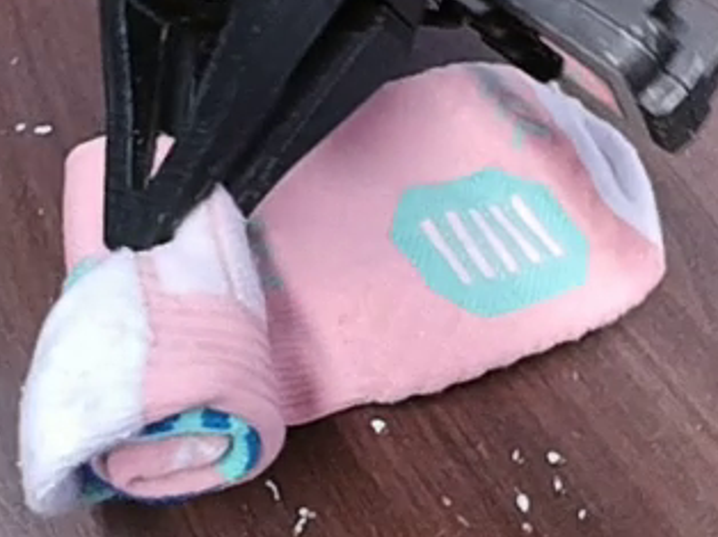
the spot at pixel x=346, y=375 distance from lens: 0.19 metres
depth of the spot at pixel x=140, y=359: 0.13 metres
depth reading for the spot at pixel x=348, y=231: 0.21 metres
